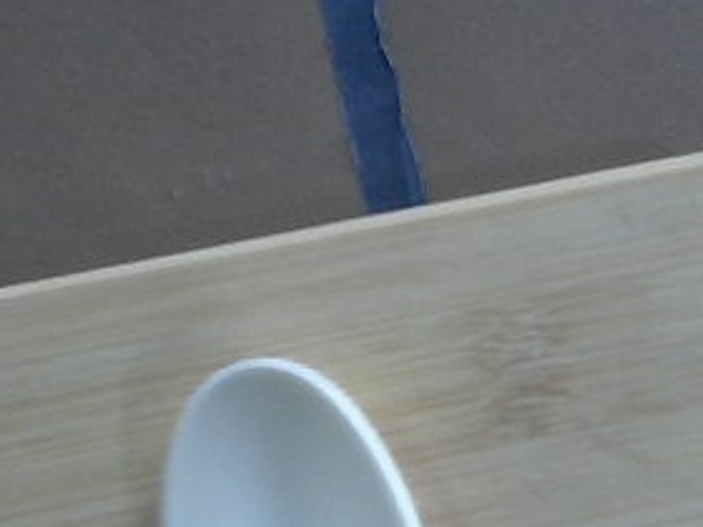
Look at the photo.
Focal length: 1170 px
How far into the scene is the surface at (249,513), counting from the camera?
Looks like 15.7 centimetres.

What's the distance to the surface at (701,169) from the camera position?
It's about 17.9 centimetres away.

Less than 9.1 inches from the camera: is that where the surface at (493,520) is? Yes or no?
Yes

